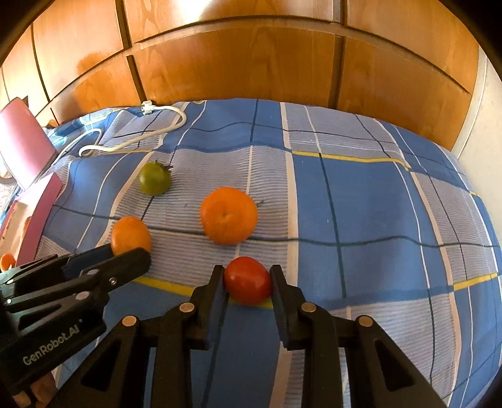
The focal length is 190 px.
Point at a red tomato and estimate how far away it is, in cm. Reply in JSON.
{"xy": [248, 280], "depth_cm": 10.3}
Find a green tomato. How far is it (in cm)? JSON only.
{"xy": [154, 178], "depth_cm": 16.0}
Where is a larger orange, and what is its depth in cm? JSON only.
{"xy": [229, 224], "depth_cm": 11.9}
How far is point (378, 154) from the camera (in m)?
0.191
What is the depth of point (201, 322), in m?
0.071
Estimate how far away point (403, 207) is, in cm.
14.4
